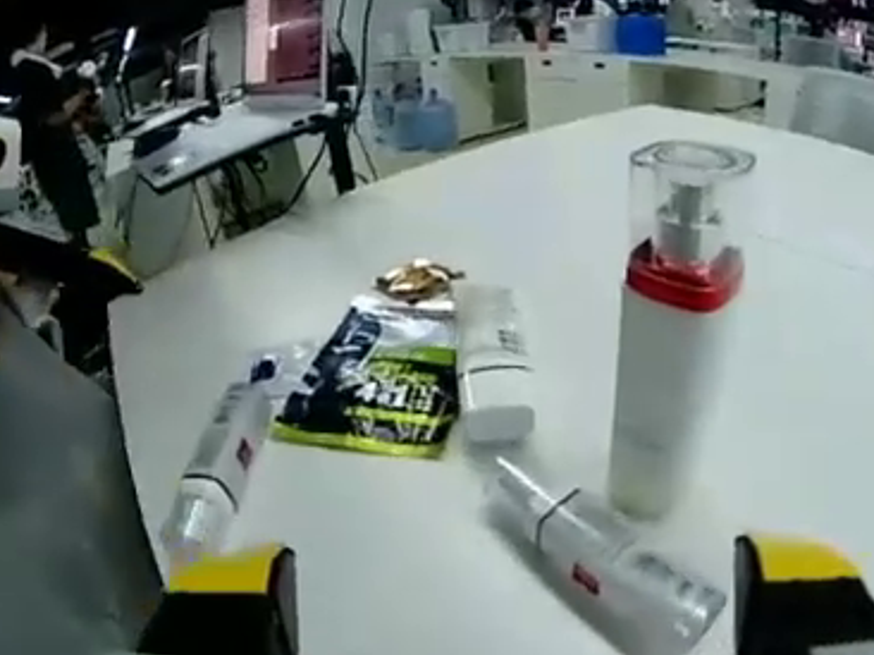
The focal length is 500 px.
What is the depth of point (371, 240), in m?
0.532
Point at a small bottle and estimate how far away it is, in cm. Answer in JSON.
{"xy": [495, 369], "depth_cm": 28.3}
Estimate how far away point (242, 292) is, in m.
0.460
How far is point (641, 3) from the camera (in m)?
4.384
